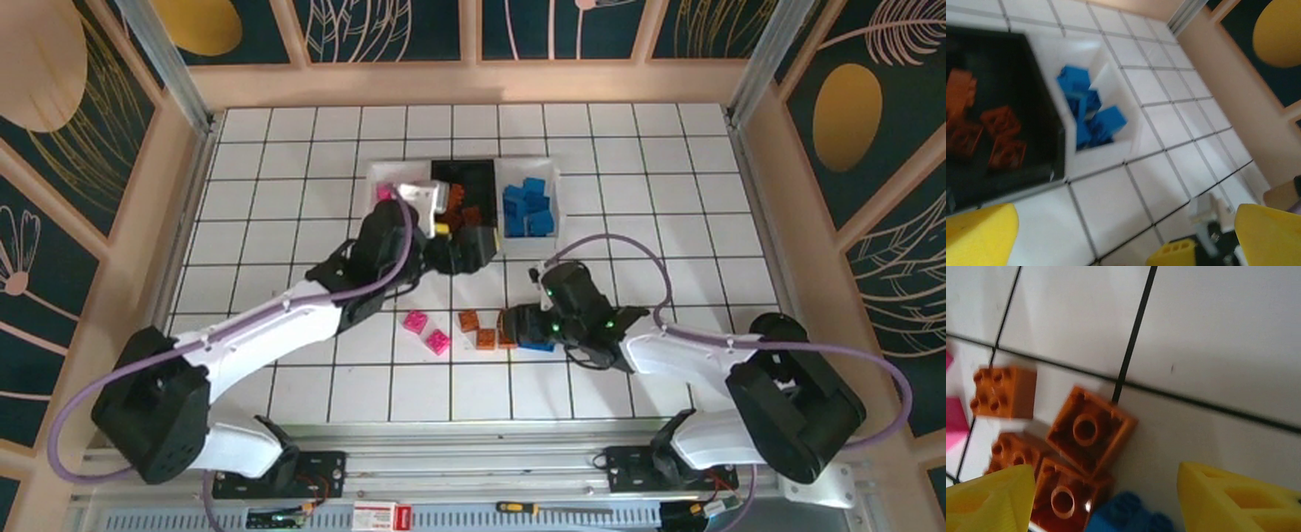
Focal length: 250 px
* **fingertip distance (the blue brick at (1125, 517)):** 0.9 in
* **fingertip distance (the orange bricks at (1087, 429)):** 1.3 in
